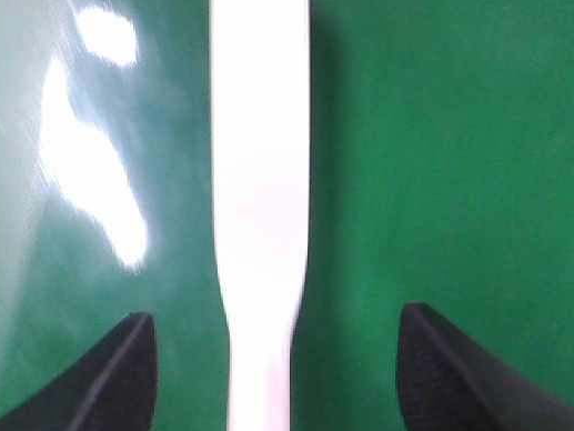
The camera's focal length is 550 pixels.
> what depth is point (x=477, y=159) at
11 inches.
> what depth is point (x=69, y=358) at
11 inches.
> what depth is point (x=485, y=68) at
11 inches.
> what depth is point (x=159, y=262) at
11 inches.
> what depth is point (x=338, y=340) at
11 inches.
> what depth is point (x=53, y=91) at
11 inches.
